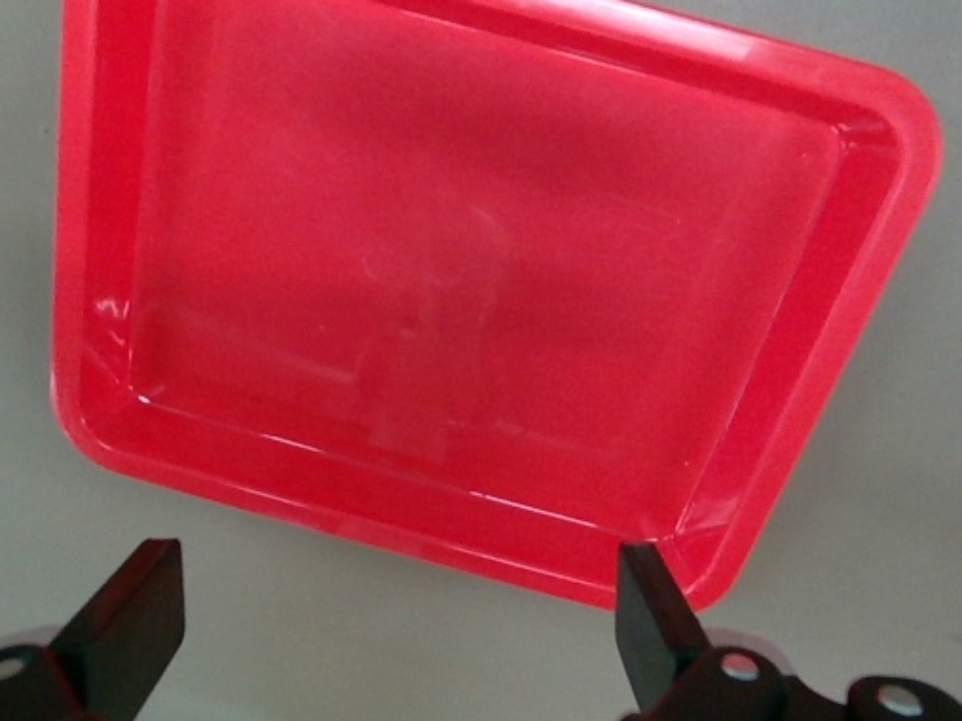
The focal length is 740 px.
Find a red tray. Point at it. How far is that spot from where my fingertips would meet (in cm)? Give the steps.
Where the fingertips would meet: pixel (401, 557), depth ≈ 16.4 cm
Red tray: pixel (462, 262), depth ≈ 32.9 cm
Ahead = object depth - fingertip depth = 32.9 - 16.4 = 16.5 cm
Right of the fingertips ≈ 1.7 cm
Down from the fingertips ≈ -7.0 cm
Total distance = √(ahead² + right² + down²) = √(16.5² + 1.7² + (-7.0)²) = 18.0 cm
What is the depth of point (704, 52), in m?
0.26
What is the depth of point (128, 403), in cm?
37.0
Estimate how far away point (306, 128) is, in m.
0.32
